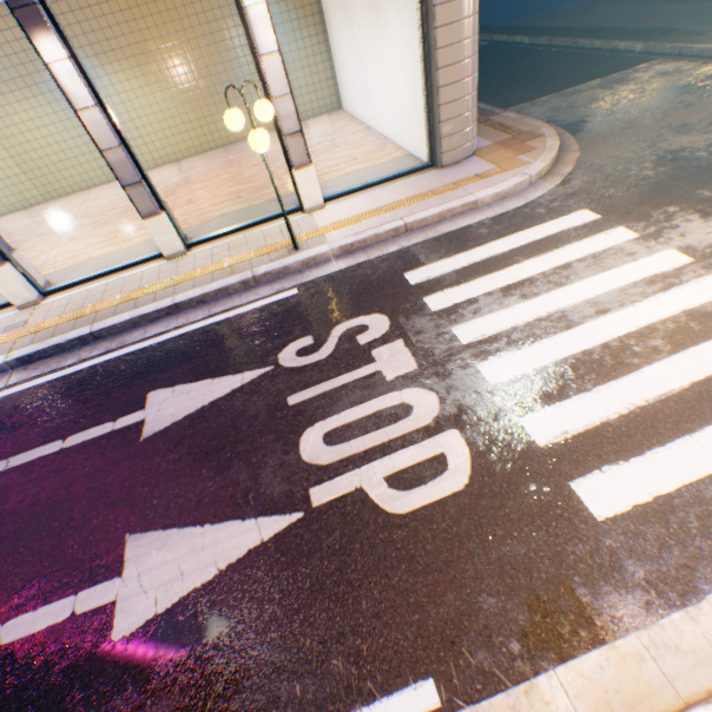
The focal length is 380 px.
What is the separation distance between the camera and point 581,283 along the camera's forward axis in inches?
192

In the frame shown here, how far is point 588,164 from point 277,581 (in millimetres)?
8493

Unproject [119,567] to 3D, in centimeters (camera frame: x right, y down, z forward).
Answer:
(-218, 196, 349)

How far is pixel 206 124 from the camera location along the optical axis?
12.4 metres

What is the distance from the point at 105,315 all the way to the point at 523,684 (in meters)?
7.27

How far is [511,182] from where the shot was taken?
22.4 feet

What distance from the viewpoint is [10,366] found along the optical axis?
6.16 m

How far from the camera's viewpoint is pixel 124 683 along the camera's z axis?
2.85m

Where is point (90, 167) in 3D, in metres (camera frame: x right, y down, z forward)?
(-8.52, -6.02, 12.28)

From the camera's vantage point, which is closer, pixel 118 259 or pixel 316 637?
pixel 316 637

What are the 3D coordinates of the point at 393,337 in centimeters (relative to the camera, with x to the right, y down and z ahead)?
(49, -23, 490)

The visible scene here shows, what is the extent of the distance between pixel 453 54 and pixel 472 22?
0.57 meters

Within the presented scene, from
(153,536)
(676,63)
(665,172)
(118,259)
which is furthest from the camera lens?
(676,63)

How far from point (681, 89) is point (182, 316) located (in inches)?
480

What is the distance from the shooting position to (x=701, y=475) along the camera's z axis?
3.00 meters

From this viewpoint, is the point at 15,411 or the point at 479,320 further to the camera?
the point at 15,411

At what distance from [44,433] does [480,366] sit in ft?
18.5

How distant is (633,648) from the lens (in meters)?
2.37

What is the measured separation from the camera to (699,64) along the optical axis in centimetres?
974

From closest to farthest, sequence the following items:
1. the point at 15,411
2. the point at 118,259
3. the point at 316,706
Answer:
the point at 316,706
the point at 15,411
the point at 118,259

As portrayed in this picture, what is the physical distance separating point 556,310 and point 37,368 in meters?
7.77

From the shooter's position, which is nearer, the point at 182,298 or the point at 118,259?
the point at 182,298

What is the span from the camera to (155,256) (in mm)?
7578
